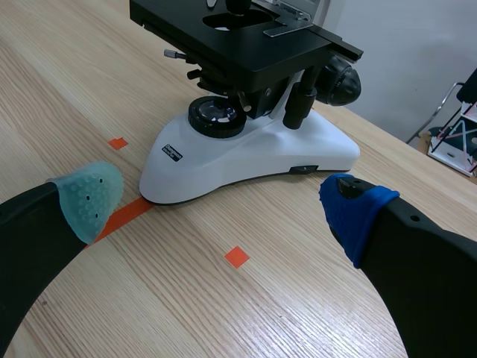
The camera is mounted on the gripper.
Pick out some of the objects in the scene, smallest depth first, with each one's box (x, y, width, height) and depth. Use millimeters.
- black and white microscope: [130, 0, 232, 204], 205 mm
- orange tape square: [224, 246, 26, 22], 305 mm
- orange tape strip: [95, 198, 59, 45], 309 mm
- orange tape strip: [108, 137, 20, 13], 379 mm

